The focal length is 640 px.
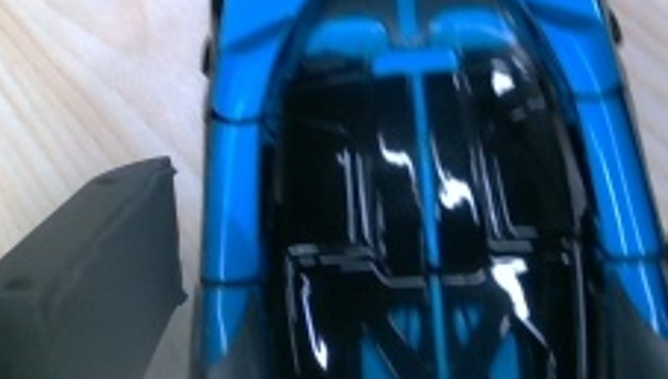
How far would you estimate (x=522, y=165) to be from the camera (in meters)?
0.070

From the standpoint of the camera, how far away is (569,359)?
64 mm

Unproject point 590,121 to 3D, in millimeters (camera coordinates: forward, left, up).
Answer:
(76, -31, 8)

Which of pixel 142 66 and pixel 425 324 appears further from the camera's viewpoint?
pixel 142 66

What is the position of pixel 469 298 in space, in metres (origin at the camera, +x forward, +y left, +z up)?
(0.065, -0.014, -0.011)

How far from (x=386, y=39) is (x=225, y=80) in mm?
22

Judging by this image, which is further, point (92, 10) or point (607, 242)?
point (92, 10)

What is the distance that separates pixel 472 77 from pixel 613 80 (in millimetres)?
20

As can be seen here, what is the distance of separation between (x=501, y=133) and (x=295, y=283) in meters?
0.028

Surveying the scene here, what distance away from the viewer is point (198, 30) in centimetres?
13.6

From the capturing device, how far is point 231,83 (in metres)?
0.083

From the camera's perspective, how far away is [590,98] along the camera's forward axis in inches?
3.05

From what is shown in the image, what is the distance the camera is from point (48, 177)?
0.125 meters

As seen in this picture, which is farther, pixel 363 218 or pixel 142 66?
pixel 142 66

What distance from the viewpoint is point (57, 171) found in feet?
0.412

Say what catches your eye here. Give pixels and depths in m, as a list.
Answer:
- blue toy car (422, 213): 0.068 m

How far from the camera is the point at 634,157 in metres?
0.075
